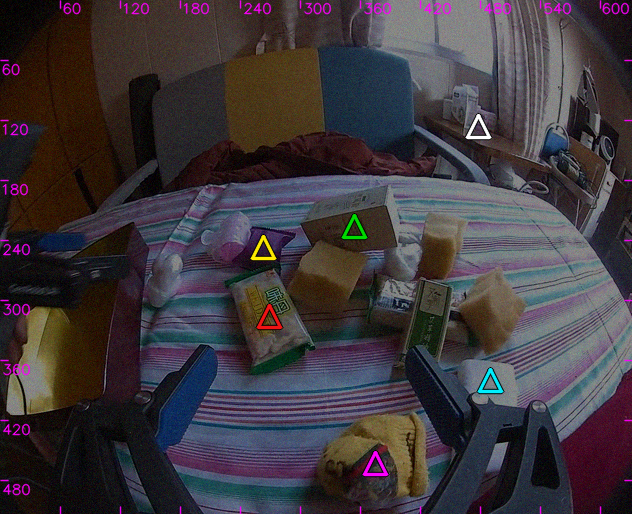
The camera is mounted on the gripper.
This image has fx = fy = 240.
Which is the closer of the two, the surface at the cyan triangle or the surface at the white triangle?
The surface at the cyan triangle
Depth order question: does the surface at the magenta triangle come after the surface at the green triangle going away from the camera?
Nope
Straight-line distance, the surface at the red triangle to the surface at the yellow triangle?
87mm
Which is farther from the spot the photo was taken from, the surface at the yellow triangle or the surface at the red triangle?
The surface at the yellow triangle
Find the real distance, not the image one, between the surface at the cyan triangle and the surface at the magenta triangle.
123mm
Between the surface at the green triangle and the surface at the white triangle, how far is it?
1203mm
